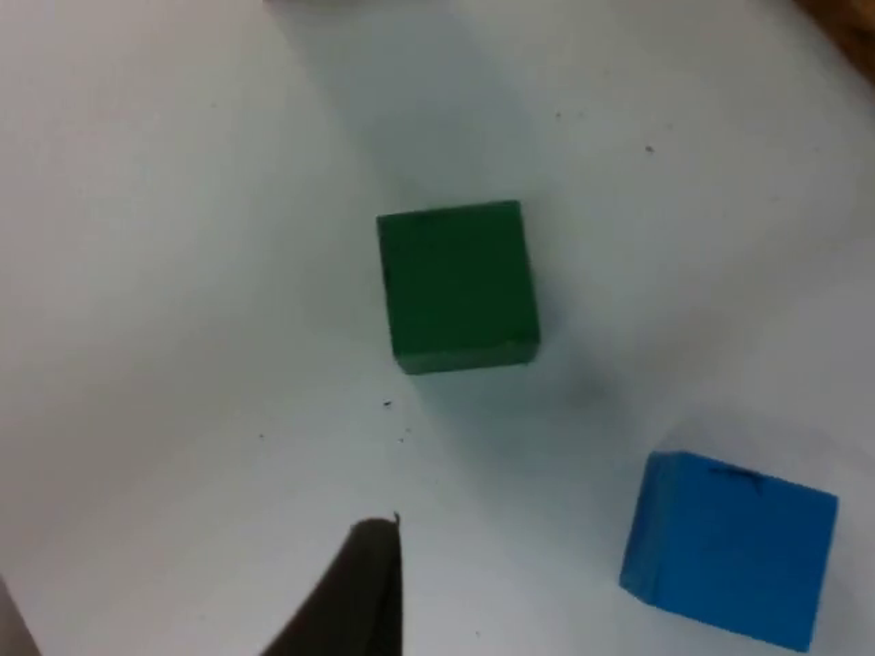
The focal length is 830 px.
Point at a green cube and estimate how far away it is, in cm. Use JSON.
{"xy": [455, 286], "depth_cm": 27.7}
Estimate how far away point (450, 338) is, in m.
0.27
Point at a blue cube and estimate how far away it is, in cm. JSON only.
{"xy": [728, 550], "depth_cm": 25.6}
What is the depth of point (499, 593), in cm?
30.3
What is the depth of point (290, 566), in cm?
30.8
